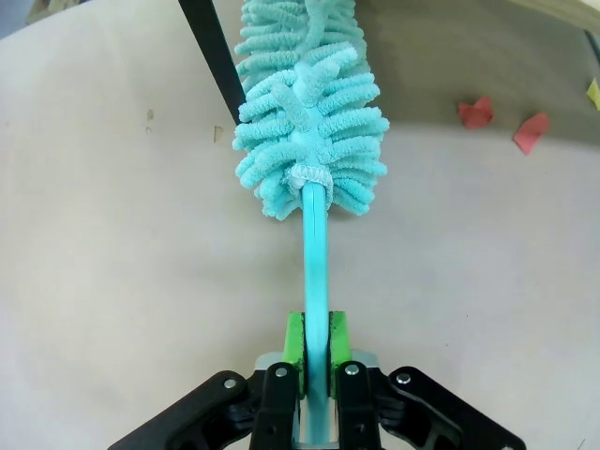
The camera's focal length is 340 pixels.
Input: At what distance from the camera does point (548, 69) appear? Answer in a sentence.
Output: Point (548, 69) appears at a camera distance of 20.1 centimetres.
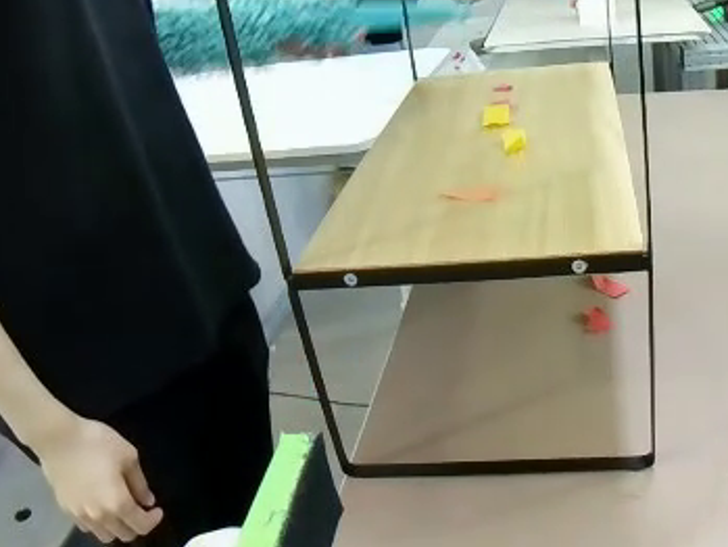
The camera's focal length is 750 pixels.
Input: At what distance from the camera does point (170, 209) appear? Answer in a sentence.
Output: Point (170, 209) appears at a camera distance of 67.7 centimetres.
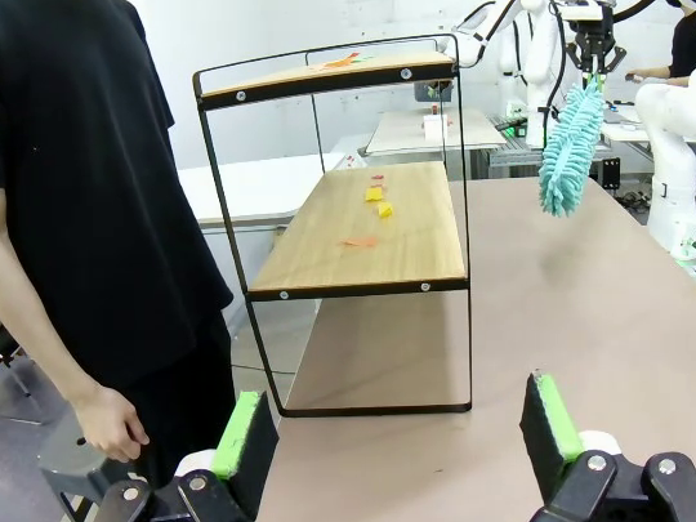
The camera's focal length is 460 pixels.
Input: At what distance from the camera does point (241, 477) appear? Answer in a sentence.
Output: Point (241, 477) appears at a camera distance of 10.8 centimetres.
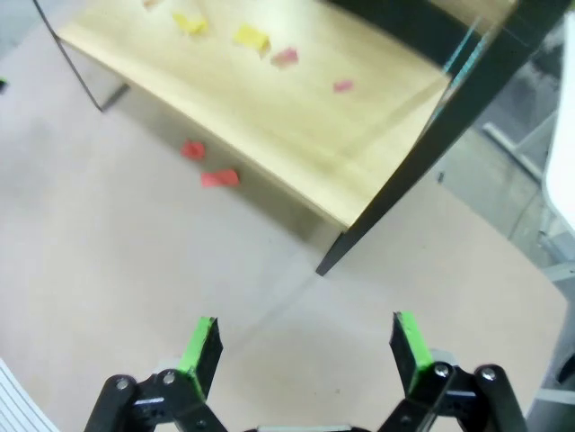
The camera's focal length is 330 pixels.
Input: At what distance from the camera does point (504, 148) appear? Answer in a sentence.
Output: Point (504, 148) appears at a camera distance of 126.5 centimetres.
